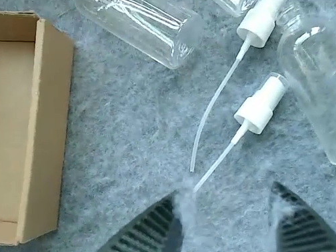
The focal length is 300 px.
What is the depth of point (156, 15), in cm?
23.7
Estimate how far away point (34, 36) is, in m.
0.239
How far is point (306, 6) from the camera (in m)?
0.221
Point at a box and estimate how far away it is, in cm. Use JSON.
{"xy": [31, 124], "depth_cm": 21.0}
